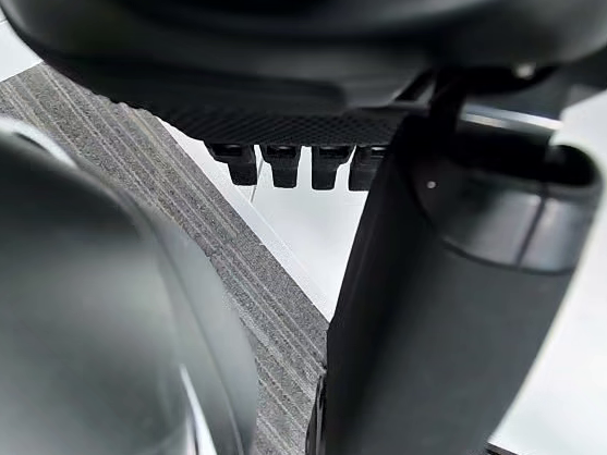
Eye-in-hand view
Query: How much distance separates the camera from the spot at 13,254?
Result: 0.089 metres
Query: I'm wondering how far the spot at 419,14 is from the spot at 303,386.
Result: 0.564 metres
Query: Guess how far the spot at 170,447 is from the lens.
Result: 0.106 metres
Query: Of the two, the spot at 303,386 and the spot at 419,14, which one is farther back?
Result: the spot at 303,386
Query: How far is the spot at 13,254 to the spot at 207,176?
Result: 0.504 metres
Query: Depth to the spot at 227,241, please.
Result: 0.559 metres
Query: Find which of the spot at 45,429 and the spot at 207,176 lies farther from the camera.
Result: the spot at 207,176
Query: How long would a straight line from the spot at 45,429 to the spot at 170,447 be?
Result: 0.046 metres
